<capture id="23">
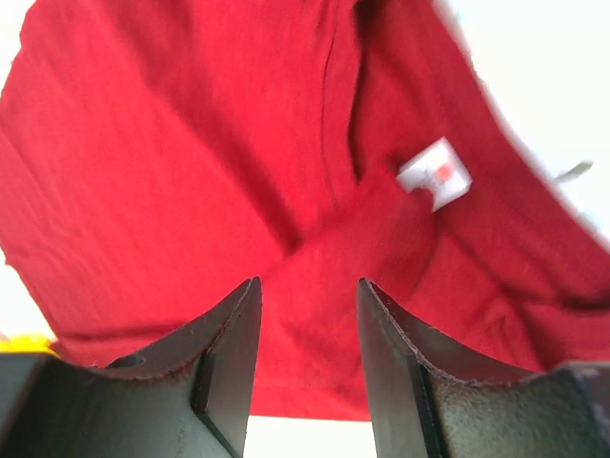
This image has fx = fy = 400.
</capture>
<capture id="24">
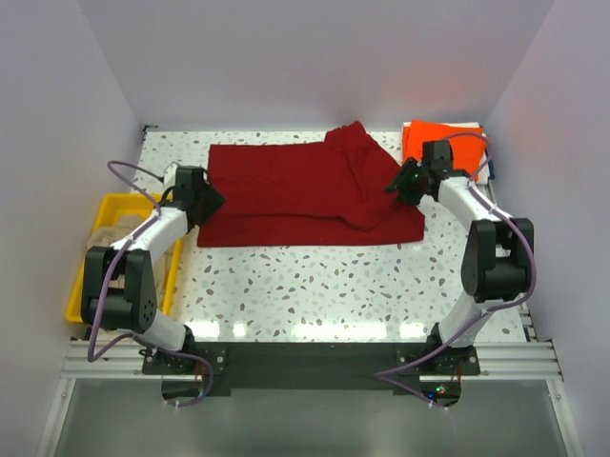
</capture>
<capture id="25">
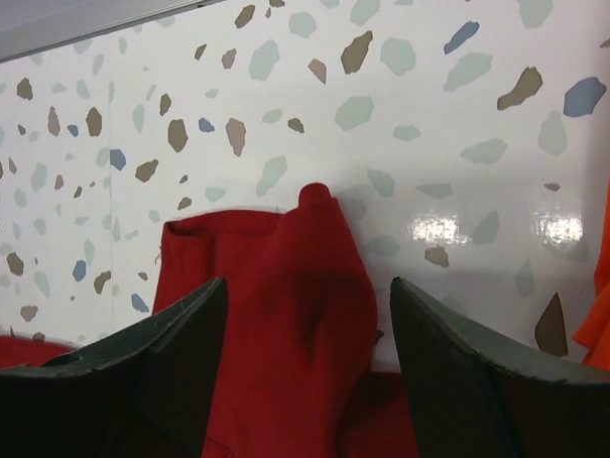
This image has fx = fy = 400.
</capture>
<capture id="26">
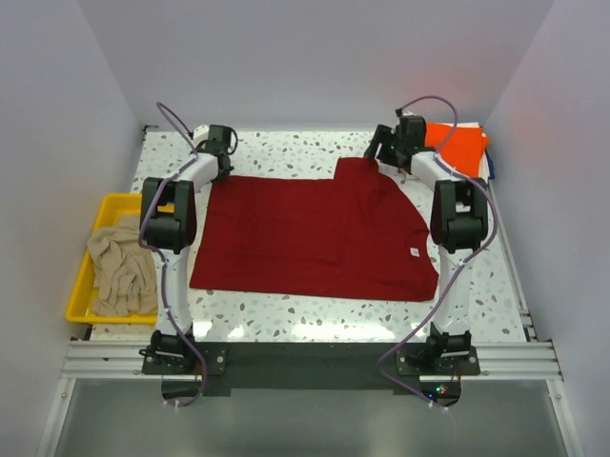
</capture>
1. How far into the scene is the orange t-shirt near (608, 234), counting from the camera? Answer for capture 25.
About 13.0cm
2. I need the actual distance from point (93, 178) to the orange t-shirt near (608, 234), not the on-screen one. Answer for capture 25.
About 27.5cm
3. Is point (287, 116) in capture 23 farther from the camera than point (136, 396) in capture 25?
Yes
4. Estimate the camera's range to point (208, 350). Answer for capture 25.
About 12.0cm
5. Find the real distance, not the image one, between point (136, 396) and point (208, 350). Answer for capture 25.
About 4.8cm
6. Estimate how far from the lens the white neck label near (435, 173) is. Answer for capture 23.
About 18.1cm
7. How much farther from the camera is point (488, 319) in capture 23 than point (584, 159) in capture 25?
5.1cm
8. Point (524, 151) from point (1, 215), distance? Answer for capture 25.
About 35.1cm
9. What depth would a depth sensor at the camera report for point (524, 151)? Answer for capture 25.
About 15.8cm
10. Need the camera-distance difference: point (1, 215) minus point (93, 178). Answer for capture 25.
About 4.2cm
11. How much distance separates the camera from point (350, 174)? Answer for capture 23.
About 21.1cm
